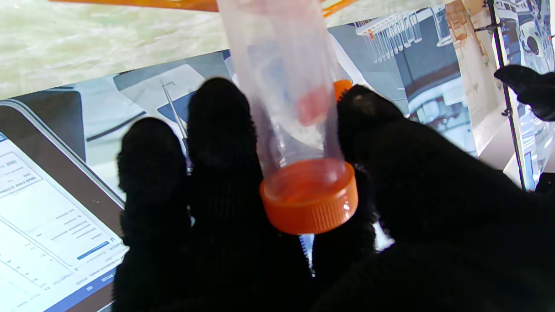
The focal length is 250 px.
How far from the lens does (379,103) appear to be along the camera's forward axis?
8.3 centimetres

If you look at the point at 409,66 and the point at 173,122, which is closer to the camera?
the point at 173,122

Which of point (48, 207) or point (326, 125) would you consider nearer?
point (326, 125)

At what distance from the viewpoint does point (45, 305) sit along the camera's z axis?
0.386 metres

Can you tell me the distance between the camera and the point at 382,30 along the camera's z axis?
0.973 meters

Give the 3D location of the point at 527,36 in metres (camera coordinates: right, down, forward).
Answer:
(1.695, -0.814, 1.680)

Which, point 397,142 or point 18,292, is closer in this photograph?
point 397,142

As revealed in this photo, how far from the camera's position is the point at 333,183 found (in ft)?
0.308

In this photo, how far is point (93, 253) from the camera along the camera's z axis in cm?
42.2

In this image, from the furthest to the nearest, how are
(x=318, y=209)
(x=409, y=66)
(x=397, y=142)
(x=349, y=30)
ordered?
(x=409, y=66) → (x=349, y=30) → (x=318, y=209) → (x=397, y=142)

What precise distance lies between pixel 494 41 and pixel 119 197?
181.4cm

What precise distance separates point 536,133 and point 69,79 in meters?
2.472

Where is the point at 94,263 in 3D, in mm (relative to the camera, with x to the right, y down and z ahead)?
(-316, 186, 423)

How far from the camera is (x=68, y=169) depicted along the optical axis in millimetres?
409

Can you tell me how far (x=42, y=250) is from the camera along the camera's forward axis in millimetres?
385

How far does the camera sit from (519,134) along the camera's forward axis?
4.846 ft

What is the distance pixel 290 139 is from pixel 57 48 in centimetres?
26.6

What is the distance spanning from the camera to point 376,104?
0.269 ft

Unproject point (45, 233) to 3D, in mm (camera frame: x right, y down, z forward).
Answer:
(-372, 124, 389)

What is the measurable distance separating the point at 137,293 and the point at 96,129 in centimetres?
46.2

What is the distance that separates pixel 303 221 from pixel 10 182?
505 mm

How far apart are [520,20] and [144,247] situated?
237.6 cm

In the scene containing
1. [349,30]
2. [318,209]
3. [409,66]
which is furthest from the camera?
[409,66]
